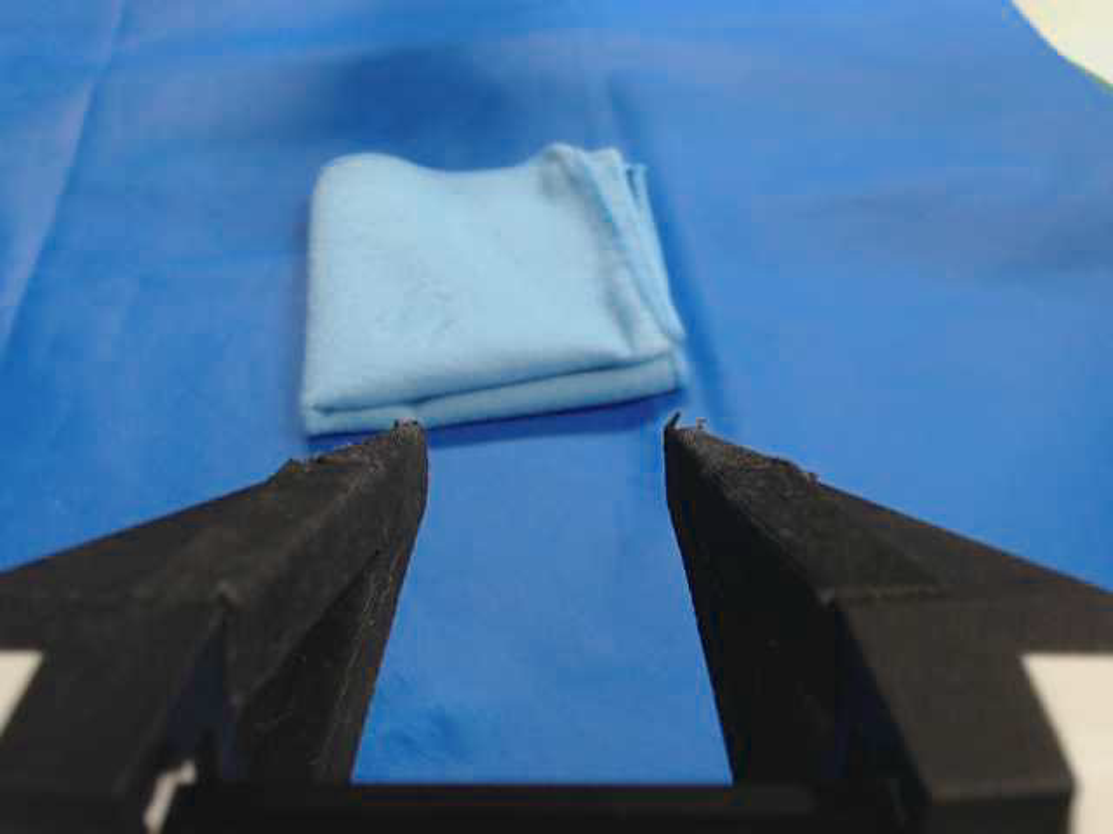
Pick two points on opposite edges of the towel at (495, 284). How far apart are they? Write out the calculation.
Actual size ≈ 14.7 cm
Edges: (306, 296), (667, 274)
Size in pixels = √((667 − 306)² + (296 − 274)²) = 362 px
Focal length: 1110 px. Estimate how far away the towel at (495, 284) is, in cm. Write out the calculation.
Distance = focal length × actual size / size in pixels = 1110 × 14.7 / 362 = 45.1 cm
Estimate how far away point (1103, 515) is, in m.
0.373
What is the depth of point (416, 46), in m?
0.618
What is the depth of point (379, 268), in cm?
45.4
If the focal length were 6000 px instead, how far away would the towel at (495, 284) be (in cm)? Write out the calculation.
Distance = focal length × actual size / size in pixels = 6000 × 14.7 / 362 = 243.6 cm
